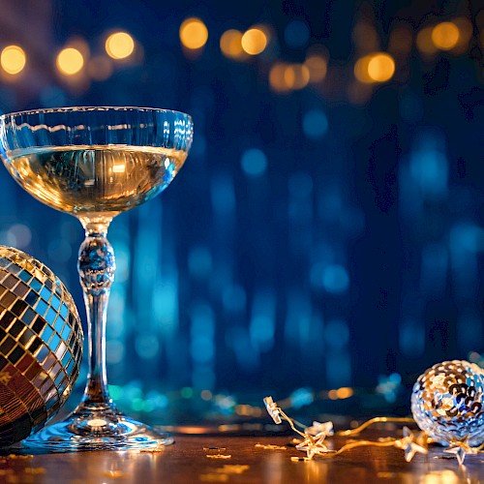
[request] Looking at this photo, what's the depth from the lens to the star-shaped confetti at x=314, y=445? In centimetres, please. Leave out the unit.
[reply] 70.2
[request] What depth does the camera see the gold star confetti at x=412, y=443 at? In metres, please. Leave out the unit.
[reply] 0.662
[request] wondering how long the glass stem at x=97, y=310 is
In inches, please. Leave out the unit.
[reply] 3.8
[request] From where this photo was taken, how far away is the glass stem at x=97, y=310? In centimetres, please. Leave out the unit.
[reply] 74.6
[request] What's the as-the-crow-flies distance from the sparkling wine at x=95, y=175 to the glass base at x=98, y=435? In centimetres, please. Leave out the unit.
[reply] 13.0
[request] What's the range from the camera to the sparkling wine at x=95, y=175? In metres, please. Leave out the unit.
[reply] 0.715
